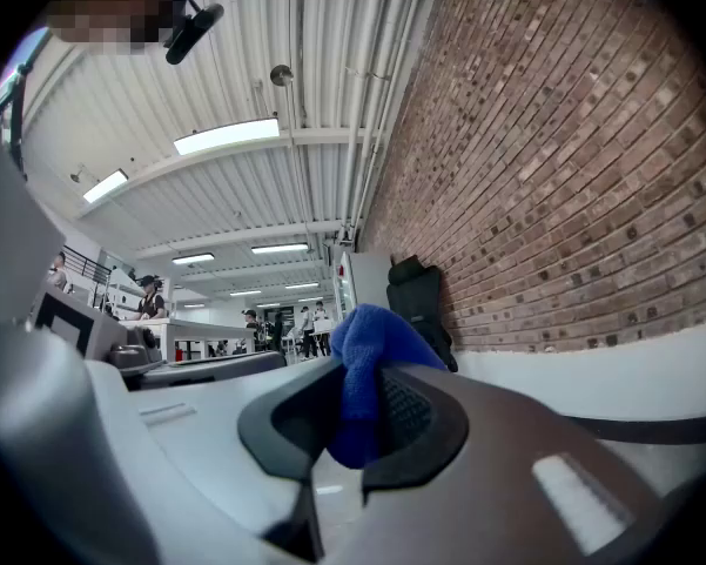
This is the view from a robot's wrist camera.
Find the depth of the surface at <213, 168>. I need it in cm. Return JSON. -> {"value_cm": 177.9}
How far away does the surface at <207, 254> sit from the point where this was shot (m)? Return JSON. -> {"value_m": 3.166}
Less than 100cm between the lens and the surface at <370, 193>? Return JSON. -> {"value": false}
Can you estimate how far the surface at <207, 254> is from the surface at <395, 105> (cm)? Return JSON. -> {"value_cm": 417.7}
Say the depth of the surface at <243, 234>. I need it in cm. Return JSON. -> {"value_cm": 319.1}
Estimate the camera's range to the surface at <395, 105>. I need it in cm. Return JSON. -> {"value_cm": 119.8}
